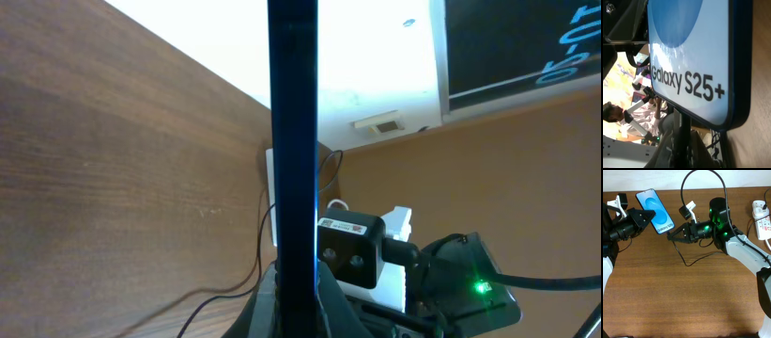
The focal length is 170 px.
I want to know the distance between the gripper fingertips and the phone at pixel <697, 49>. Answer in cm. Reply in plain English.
Looks like 5.8 cm.
